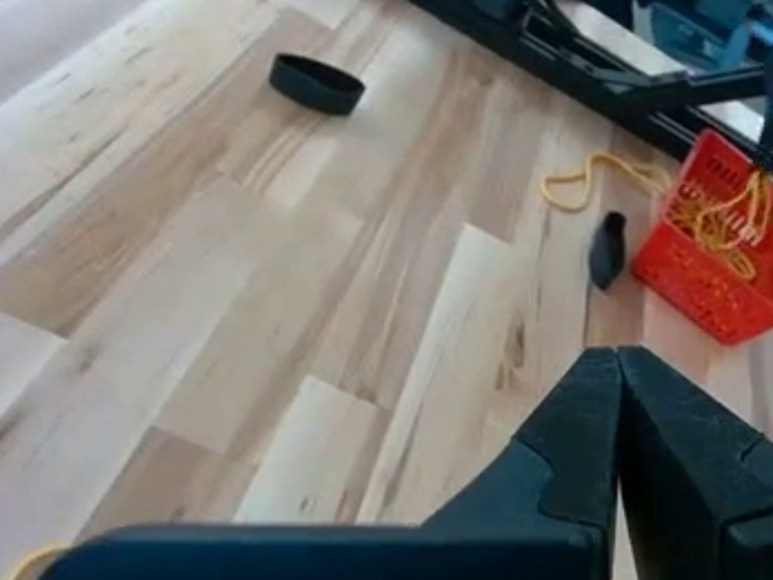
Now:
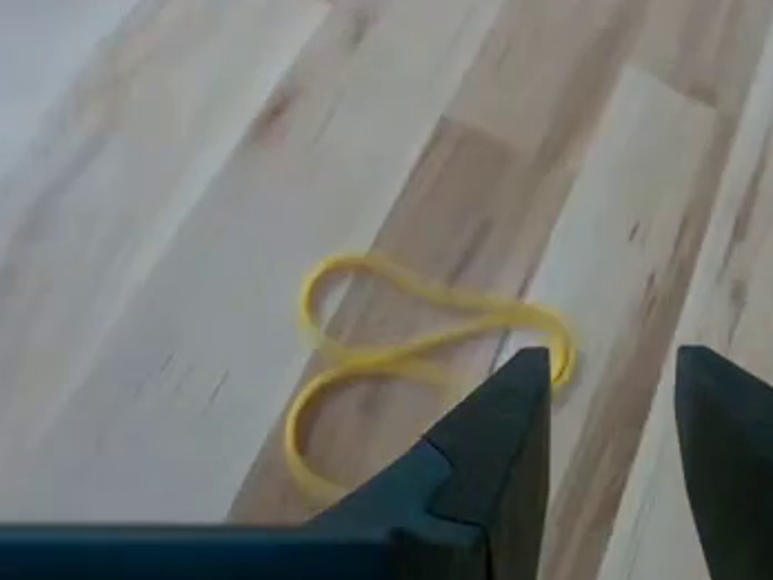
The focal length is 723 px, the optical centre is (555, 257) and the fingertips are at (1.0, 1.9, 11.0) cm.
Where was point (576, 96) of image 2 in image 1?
[263, 404]
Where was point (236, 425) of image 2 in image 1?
out of view
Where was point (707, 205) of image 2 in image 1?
[364, 480]
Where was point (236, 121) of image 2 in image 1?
out of view
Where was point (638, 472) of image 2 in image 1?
out of view
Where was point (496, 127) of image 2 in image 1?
[194, 433]
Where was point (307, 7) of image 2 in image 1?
[41, 346]
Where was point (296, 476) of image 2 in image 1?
out of view
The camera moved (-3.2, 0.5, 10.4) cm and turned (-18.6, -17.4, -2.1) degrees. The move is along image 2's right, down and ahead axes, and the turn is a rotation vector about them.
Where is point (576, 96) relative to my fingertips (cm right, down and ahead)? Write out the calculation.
Match in image 1: (263, 404)
Lens distortion: small
Without the rotation = (263, 404) rotated by (18.6, 17.4, 2.1) degrees = (500, 157)
Disparity in x = 500 − 576 = -76 px
Pixels from centre = 500 − 555 = -55 px
Depth = (focal length × move right − pixels from centre × move ahead) ÷ disparity = (723 × (-3.2) − (-55) × 10.4) ÷ (-76) = (-2313.6 − (-572)) ÷ (-76) = -1741.6 ÷ (-76) = 22.9 cm
Right of the camera = (x − centre x) × depth ÷ focal length = (576 − 555) × 22.9 ÷ 723 = 0.7 cm
Down from the camera = (y − centre y) × depth ÷ focal length = (96 − 257) × 22.9 ÷ 723 = -5.1 cm
From the fingertips = (right, down, depth) − fingertips = (0.7, -5.1, 22.9) − (1.0, 1.9, 11.0) = (-0.3, -7.0, 11.9) cm
Between the fingers? no
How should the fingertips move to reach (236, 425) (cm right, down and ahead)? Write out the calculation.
Match in image 1: out of view, so can't triangulate
Depth by eye ≈ 16.9 cm
Right of the camera = (x − centre x) × depth ÷ focal length = (236 − 555) × 16.9 ÷ 723 = -7.5 cm
Down from the camera = (y − centre y) × depth ÷ focal length = (425 − 257) × 16.9 ÷ 723 = 3.9 cm
From the fingertips = (right, down, depth) − fingertips = (-7.5, 3.9, 16.9) − (1.0, 1.9, 11.0) = (-8.5, 2.0, 5.9) cm
Between the fingers? no
